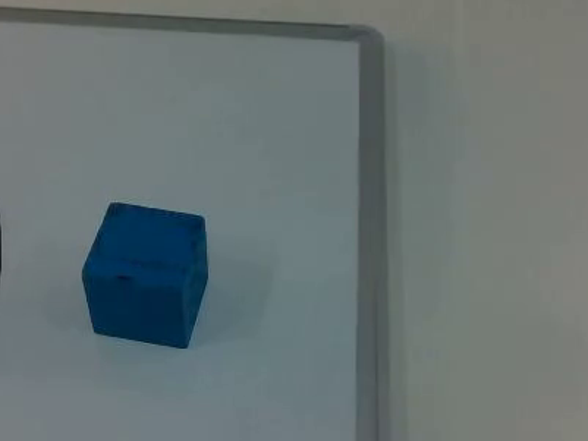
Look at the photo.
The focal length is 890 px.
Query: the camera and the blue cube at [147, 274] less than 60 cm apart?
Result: Yes.
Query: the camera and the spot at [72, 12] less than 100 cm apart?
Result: Yes.
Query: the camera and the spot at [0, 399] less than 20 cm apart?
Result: No.
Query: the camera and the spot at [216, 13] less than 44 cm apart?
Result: No.
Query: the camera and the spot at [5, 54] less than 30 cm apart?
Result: No.
